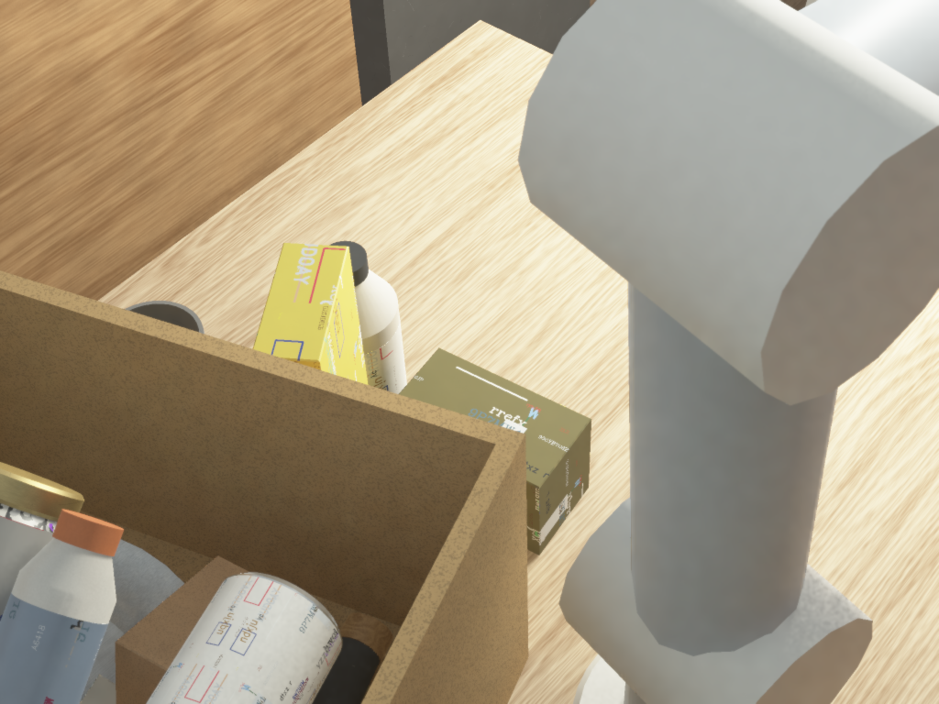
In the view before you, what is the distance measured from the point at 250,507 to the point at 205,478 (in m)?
0.031

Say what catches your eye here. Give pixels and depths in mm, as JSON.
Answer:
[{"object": "bottle", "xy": [59, 613], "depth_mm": 646}]

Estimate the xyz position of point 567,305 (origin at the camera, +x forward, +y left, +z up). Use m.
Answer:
(1.066, -0.072, 0.034)

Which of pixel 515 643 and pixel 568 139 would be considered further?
pixel 515 643

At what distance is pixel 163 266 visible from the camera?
1109 millimetres

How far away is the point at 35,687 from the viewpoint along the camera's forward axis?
2.108 feet

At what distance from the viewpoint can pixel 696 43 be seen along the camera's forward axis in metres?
0.446

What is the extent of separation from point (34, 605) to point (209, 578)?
136 millimetres

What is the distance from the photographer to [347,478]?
78.6 centimetres

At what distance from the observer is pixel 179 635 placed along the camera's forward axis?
0.733 m

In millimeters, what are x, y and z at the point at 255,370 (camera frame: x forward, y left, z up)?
(745, 111, -10)

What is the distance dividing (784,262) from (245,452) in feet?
1.508

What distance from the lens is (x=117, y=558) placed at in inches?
32.66

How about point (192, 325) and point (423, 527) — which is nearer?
point (423, 527)

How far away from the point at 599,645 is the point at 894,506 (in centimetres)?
31.0

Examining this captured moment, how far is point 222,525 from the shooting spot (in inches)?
34.91

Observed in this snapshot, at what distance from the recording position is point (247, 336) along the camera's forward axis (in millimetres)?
1057

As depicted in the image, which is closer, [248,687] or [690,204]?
[690,204]
